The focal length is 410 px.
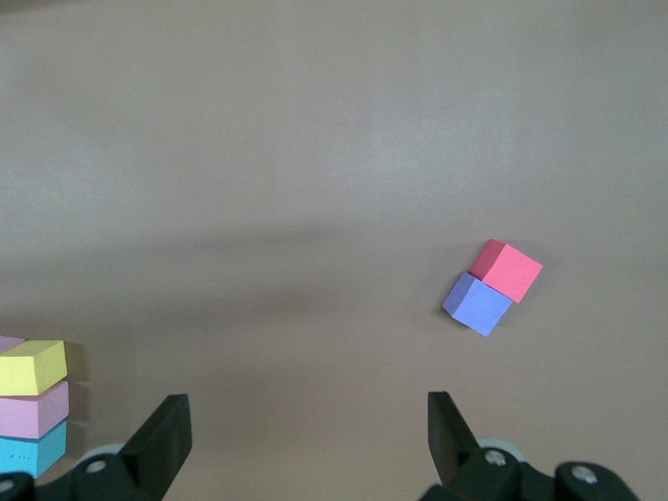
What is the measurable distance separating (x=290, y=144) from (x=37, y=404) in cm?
52.9

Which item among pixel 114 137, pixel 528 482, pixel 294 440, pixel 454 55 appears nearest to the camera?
pixel 528 482

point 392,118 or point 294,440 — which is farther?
point 294,440

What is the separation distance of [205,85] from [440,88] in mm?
332

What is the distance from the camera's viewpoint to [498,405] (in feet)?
2.039

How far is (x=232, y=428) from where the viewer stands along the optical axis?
648mm

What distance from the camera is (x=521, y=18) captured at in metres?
0.538

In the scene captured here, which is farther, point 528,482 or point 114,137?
point 114,137

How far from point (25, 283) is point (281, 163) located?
1.467ft

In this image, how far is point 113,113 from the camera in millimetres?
582

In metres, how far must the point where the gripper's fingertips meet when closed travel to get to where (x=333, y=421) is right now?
0.518

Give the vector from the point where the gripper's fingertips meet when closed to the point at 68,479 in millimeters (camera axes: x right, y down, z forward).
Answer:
(-57, -2, -62)

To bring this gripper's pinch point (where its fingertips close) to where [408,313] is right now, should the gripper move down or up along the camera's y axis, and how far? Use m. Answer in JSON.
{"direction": "down", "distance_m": 0.032}

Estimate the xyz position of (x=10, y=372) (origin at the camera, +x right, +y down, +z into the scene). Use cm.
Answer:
(-47.0, 17.3, 57.8)

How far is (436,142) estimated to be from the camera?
56.8cm

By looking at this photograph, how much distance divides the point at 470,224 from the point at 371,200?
0.147 meters

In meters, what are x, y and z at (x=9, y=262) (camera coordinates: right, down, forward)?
(-0.509, 0.016, 0.623)

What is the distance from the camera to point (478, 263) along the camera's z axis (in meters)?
0.576

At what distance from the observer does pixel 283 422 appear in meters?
0.642

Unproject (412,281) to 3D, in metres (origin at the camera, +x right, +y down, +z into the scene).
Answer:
(0.113, 0.043, 0.599)

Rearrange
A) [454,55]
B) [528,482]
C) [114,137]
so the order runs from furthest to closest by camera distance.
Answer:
[114,137], [454,55], [528,482]

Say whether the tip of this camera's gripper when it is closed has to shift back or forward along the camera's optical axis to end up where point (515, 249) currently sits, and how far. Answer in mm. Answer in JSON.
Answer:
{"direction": "forward", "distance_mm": 368}

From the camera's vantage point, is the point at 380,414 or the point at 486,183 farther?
the point at 380,414

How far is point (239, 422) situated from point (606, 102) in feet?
2.358

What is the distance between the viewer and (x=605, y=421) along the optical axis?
61.7 cm

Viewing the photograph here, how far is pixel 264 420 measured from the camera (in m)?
0.644

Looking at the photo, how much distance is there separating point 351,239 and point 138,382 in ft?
1.353
